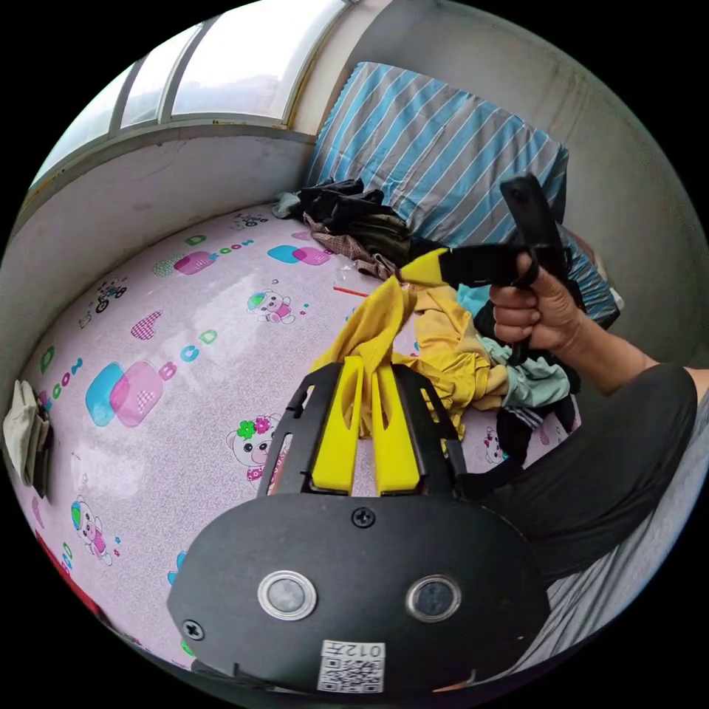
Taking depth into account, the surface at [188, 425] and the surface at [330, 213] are 96.4 cm apart.
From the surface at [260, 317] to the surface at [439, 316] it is 63.2 cm.
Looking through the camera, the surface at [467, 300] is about 81.3 cm away.
